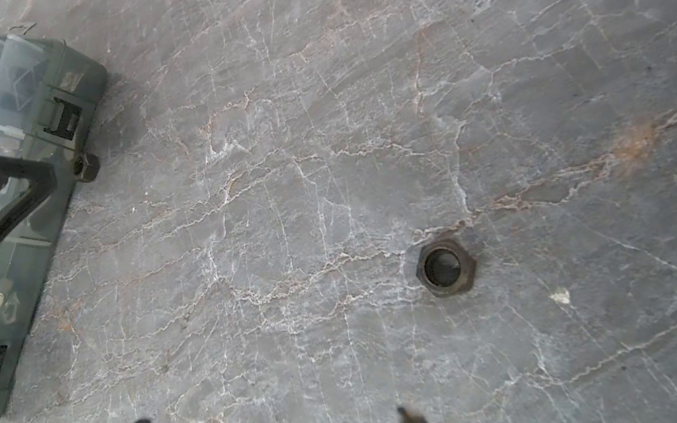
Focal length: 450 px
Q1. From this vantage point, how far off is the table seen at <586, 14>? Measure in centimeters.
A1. 19.6 cm from the camera.

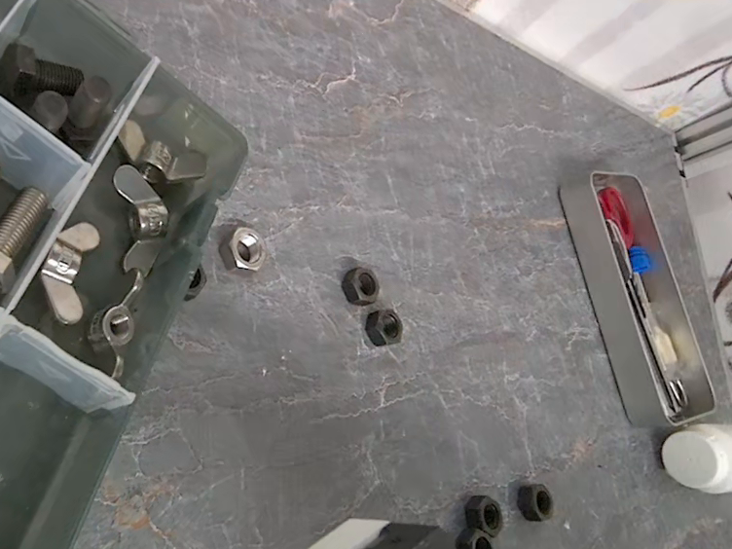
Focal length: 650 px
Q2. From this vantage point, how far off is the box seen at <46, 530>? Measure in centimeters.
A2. 25.5 cm from the camera.

